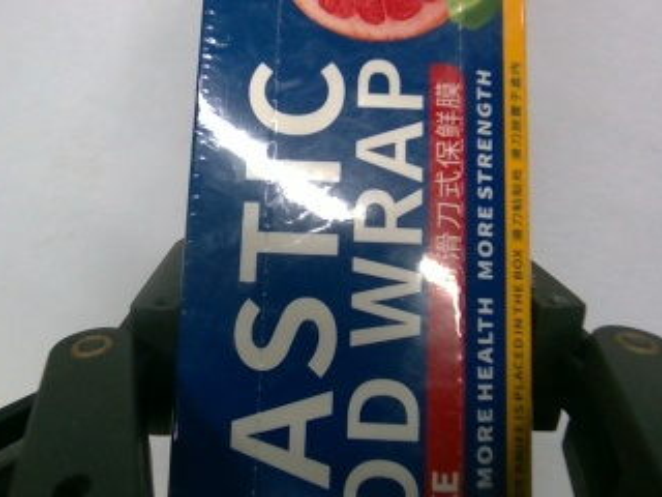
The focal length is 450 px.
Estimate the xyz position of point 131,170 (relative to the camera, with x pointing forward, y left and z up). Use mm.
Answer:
(162, 74, 29)

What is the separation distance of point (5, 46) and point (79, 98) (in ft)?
0.131

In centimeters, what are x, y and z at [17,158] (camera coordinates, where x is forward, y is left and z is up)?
(16.5, 11.9, 3.4)

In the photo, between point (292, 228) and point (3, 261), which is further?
point (3, 261)

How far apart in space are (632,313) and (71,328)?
0.191m

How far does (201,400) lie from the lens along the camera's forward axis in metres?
0.067

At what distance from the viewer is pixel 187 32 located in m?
0.168

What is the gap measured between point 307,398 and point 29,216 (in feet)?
0.484

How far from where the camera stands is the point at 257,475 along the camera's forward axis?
0.066 m

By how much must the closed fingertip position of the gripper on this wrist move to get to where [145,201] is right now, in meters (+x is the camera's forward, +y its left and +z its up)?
(0.048, 0.071, 0.023)

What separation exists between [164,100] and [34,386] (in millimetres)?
113

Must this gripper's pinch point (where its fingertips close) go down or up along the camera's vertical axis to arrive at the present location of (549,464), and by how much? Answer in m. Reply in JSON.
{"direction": "down", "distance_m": 0.060}

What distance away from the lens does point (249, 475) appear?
0.218ft

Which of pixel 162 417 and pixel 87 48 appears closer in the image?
pixel 162 417

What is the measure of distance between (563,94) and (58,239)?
0.614 feet

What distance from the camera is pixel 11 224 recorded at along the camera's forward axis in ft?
0.530

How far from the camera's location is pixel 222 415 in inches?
2.64

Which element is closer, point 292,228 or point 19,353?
point 292,228

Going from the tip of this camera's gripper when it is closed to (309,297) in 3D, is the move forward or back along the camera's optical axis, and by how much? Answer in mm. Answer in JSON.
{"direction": "back", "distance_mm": 43}

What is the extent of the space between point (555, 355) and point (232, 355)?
0.052 metres

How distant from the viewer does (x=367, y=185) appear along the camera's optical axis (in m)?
0.072

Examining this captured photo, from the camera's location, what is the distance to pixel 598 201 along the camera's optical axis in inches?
6.06

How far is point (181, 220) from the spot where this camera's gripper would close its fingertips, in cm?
7.6

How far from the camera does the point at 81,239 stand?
0.160m

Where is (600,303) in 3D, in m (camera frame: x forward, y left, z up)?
(0.150, -0.088, -0.018)
